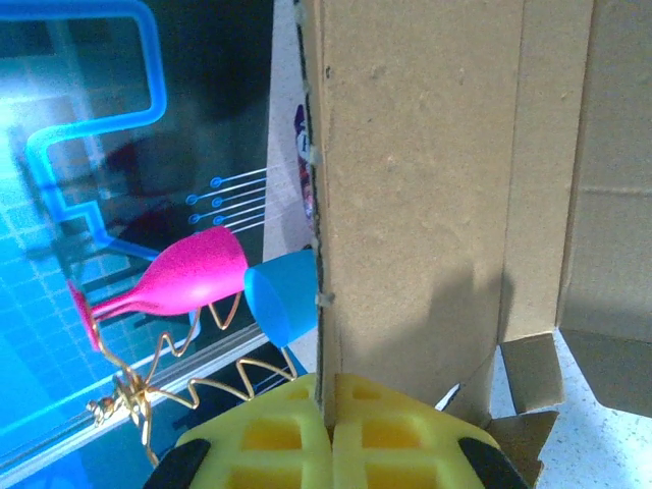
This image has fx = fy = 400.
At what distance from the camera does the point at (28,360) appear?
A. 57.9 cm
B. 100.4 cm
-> A. 57.9 cm
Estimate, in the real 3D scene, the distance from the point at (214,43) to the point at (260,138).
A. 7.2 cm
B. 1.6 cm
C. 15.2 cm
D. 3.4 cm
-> C. 15.2 cm
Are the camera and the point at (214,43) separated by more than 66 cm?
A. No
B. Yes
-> A. No
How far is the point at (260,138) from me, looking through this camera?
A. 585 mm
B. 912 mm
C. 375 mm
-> A. 585 mm
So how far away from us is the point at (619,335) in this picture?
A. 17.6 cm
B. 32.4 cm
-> A. 17.6 cm
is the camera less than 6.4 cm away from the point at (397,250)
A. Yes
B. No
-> B. No
